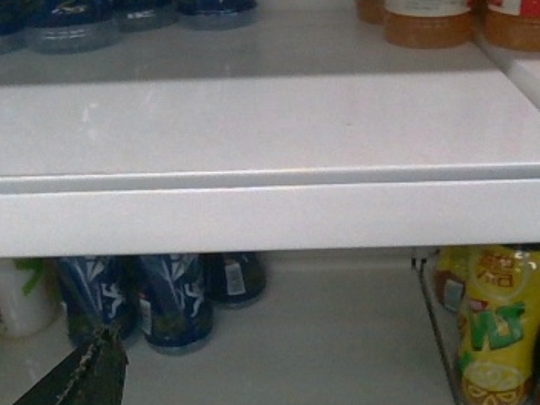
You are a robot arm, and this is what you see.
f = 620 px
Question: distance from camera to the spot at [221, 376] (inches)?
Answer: 22.8 inches

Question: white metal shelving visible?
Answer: Yes

